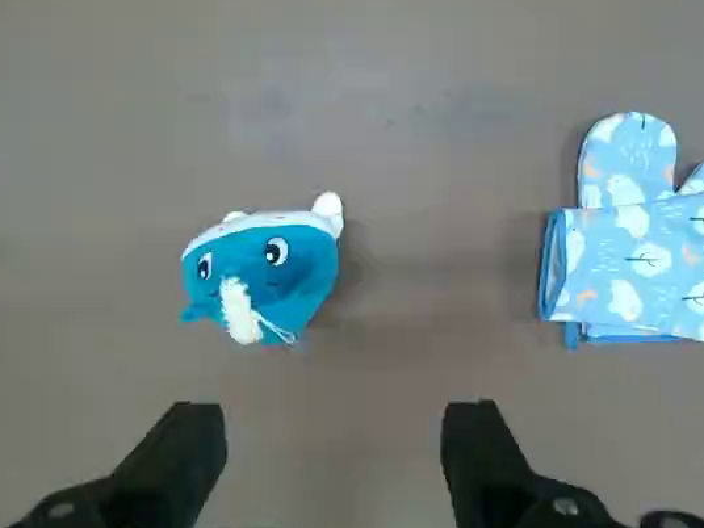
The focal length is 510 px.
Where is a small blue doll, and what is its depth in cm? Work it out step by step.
Location: (262, 279)
Edge pixels: (181, 268), (338, 268)
Span in pixels = 338 - 181 = 157 px
True span ≈ 13.6 cm
Depth = focal length * true span / span in pixels = 510 * 13.6 / 157 = 44.2 cm
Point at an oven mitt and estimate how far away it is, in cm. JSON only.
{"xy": [644, 250], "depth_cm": 55.2}
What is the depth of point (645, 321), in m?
0.582
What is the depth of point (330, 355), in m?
0.610
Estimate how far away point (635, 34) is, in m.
0.553
